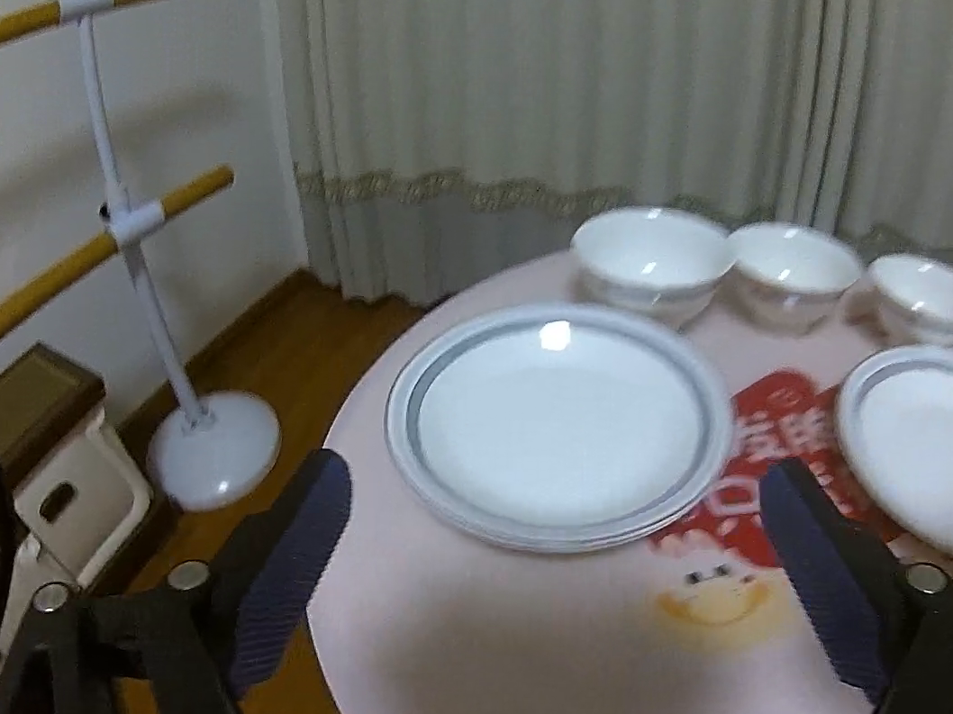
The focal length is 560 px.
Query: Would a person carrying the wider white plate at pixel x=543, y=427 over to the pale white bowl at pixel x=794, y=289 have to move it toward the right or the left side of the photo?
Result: right
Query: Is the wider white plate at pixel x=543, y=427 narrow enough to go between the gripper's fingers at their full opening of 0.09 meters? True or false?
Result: False
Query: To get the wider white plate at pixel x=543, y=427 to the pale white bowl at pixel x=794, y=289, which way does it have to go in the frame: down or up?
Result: up
